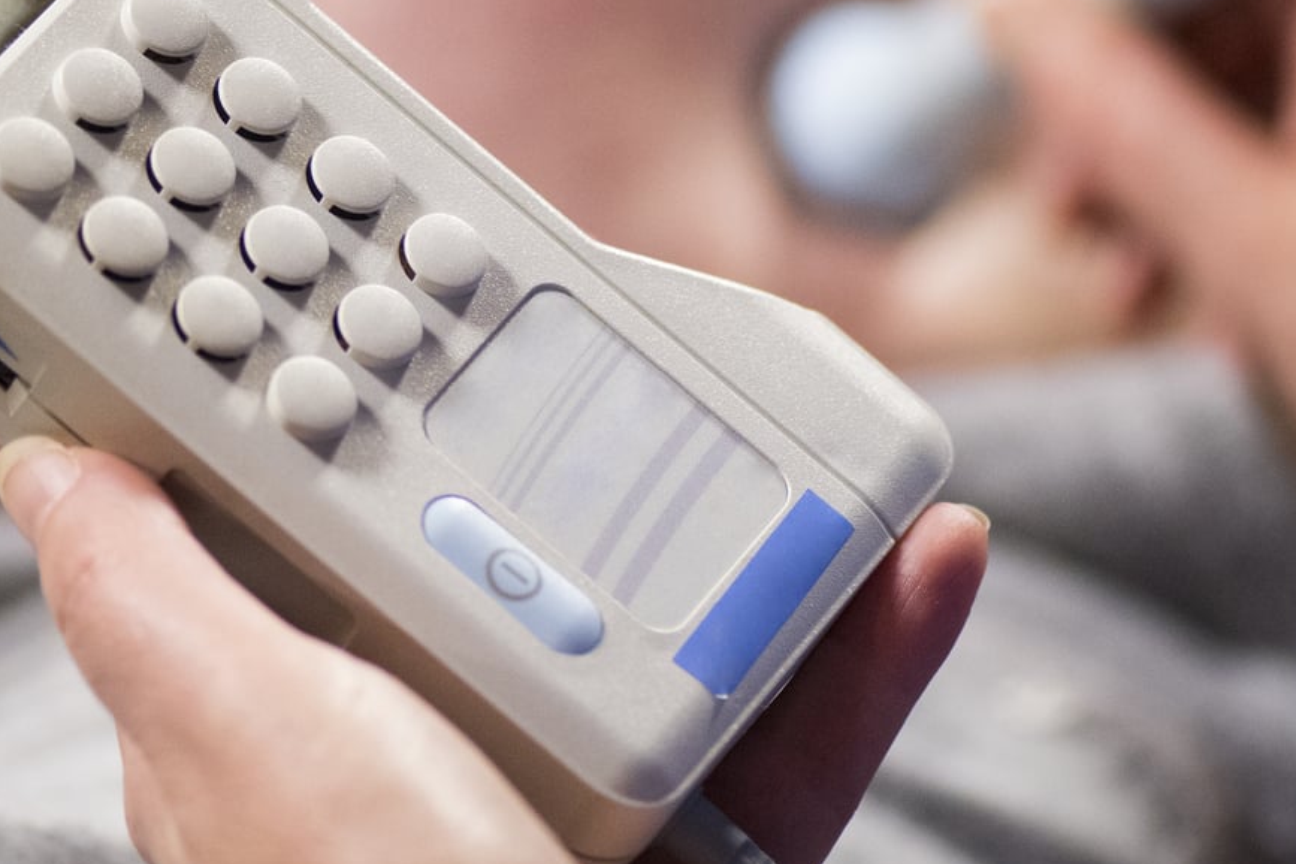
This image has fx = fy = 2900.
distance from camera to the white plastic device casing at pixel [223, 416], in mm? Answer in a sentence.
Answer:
In camera coordinates, the white plastic device casing at pixel [223, 416] has a depth of 310 mm.
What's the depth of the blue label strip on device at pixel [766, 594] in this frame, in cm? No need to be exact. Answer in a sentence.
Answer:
In this image, the depth of the blue label strip on device at pixel [766, 594] is roughly 31 cm.
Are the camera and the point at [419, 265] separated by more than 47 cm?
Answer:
no
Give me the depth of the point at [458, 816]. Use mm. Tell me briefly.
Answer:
The point at [458, 816] is at a depth of 294 mm.
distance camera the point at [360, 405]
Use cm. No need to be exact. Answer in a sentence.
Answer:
Relative to the camera, the point at [360, 405] sits at a depth of 31 cm.
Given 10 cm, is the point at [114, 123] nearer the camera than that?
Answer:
no
